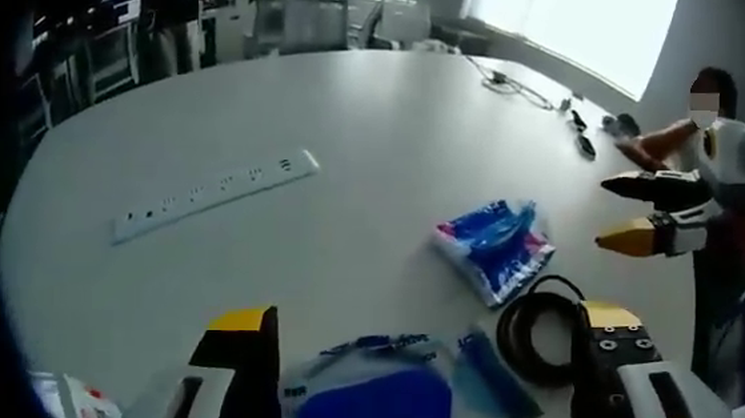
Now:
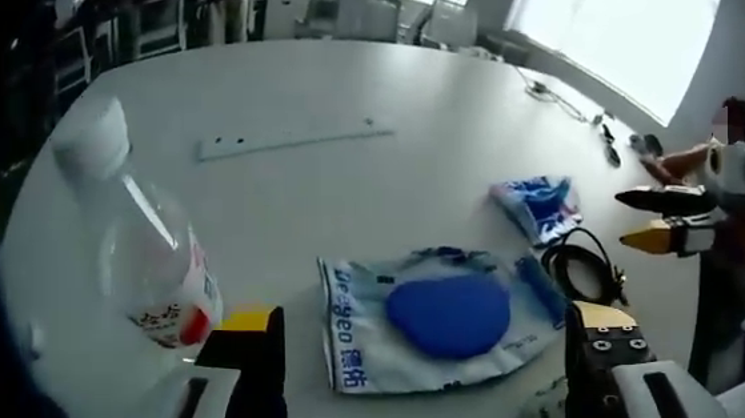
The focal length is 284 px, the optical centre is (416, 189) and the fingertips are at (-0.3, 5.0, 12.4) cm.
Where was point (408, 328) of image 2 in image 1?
out of view
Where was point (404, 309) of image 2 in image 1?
out of view
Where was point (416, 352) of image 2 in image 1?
out of view
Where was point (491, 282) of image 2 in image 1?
[428, 376]
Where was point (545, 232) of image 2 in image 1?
[504, 283]
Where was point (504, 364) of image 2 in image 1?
out of view
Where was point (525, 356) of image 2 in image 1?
out of view
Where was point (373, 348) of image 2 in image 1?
out of view
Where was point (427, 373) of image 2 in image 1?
out of view
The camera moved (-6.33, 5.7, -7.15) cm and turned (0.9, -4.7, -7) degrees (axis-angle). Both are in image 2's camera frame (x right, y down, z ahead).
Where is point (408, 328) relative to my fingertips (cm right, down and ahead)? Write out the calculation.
Match in image 1: out of view, so can't triangulate
Depth ≈ 18.9 cm
Right of the camera ≈ -0.6 cm
Down from the camera ≈ 10.1 cm
Offset = (right, down, depth) − fingertips = (-0.6, 10.1, 18.9) − (-0.3, 5.0, 12.4) = (-0.3, 5.1, 6.5) cm
Between the fingers? no
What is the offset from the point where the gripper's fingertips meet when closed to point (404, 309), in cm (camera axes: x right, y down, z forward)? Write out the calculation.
Match in image 1: out of view, so can't triangulate
Depth ≈ 20.1 cm
Right of the camera ≈ -0.9 cm
Down from the camera ≈ 9.1 cm
Offset = (right, down, depth) − fingertips = (-0.9, 9.1, 20.1) − (-0.3, 5.0, 12.4) = (-0.6, 4.1, 7.7) cm
Between the fingers? no
